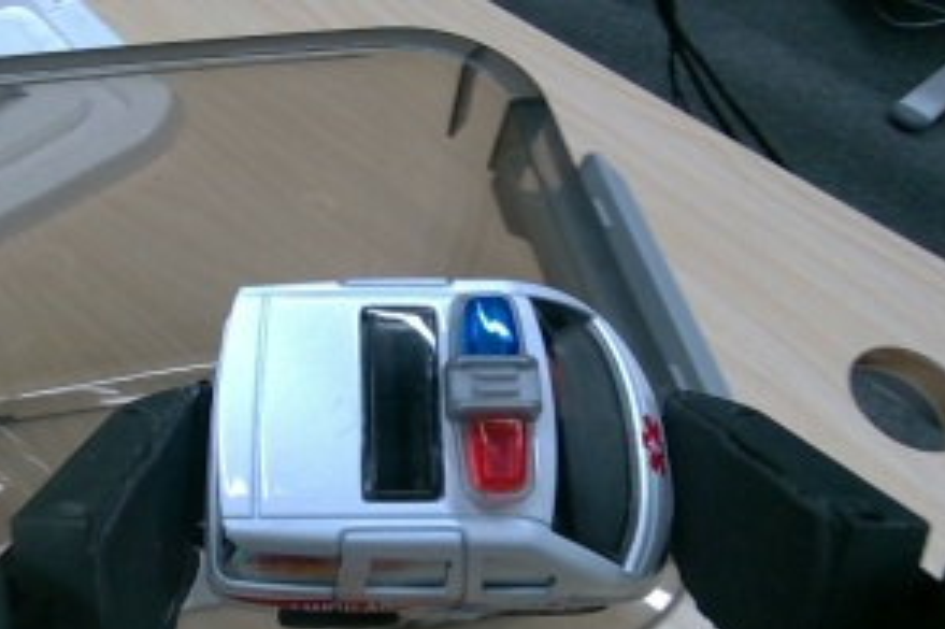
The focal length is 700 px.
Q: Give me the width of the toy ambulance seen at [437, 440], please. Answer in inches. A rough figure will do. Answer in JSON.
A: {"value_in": 2}
